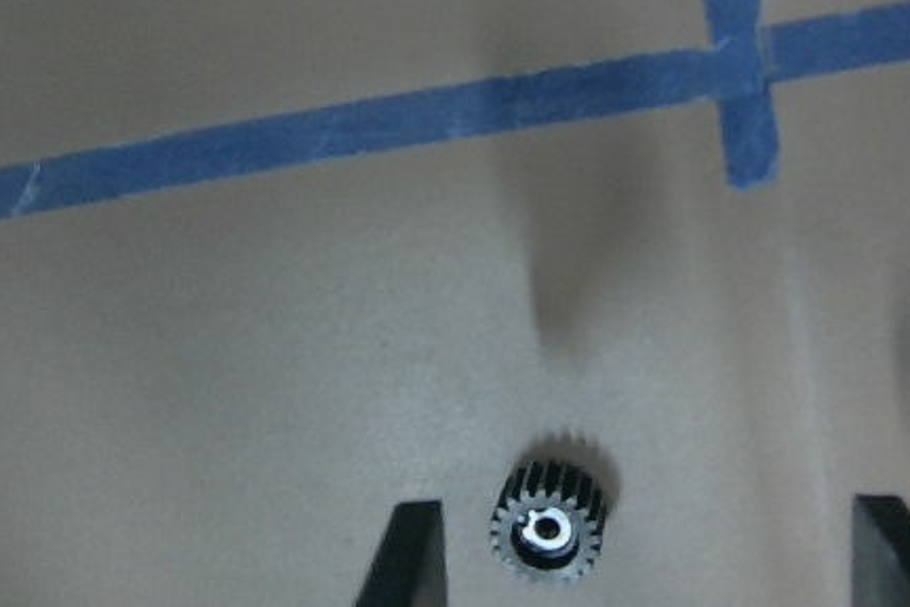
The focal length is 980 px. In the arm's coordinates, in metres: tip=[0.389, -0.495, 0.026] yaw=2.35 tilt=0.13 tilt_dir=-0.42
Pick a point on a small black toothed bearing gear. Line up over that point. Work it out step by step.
Small black toothed bearing gear: at (548, 523)
Where the gripper would land: (653, 462)
Error right in the image ~ -0.020 m
Error up in the image ~ -0.011 m
Image right, in the arm's axes = (cos(yaw), sin(yaw)) = (cos(2.35), sin(2.35)) = (-0.703, 0.711)
Image up, in the arm's axes = (-sin(yaw), cos(yaw)) = (-0.711, -0.703)
Move = error right * image right + error up * image up = -0.020 * (-0.703, 0.711) + (-0.011) * (-0.711, -0.703) = (0.022, -0.006) m
Target = tip + move = (0.389, -0.495) + (0.022, -0.006) = (0.411, -0.501) m
Length of the move = sqrt(0.022**2 + (-0.006)**2) = 0.023 m
Lined up before the move (within 0.02 m)? 0.023 >= 0.02, so no
